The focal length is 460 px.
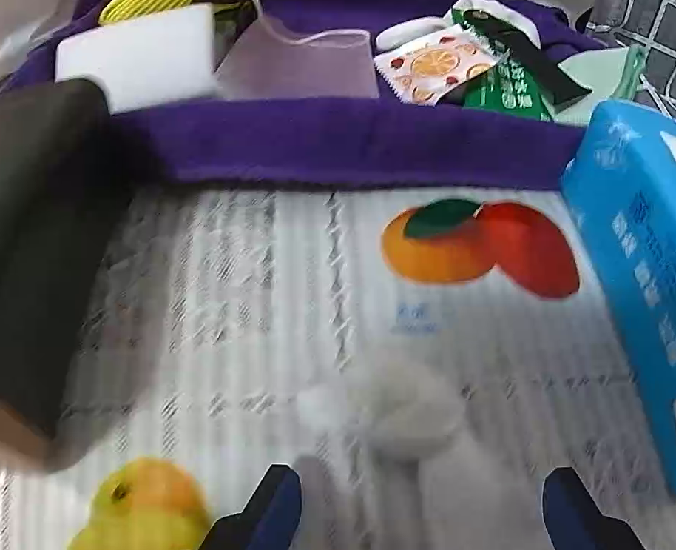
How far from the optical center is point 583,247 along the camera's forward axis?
0.181 meters

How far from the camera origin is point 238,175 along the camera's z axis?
17.4 cm

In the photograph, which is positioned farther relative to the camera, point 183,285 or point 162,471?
point 183,285

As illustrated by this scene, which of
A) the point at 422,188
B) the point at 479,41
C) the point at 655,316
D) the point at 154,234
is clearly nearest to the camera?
the point at 655,316

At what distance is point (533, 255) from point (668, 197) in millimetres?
63

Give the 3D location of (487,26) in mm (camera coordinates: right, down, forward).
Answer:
(82, -158, 241)

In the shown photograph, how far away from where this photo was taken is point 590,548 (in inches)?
2.61

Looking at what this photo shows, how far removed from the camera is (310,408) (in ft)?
0.433

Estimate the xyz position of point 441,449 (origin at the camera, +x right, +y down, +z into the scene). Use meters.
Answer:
(0.029, 0.050, 0.121)

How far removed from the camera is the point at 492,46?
0.768 feet

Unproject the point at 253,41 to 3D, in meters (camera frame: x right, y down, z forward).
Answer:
(-0.052, -0.132, 0.230)

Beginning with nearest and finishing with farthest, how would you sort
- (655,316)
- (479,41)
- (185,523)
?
(185,523), (655,316), (479,41)

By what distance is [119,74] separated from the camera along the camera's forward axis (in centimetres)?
18.3

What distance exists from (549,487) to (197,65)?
0.708ft

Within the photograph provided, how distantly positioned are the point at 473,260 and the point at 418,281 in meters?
0.026

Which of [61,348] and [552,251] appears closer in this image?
[61,348]

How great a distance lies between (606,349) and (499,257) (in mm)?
56

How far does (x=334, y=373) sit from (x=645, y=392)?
114 mm

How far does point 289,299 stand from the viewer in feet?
0.510

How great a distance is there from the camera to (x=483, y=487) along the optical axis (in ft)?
0.385

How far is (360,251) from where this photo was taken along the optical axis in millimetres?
169

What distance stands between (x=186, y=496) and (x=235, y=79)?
0.586 feet

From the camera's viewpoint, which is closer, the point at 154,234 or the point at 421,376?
the point at 421,376
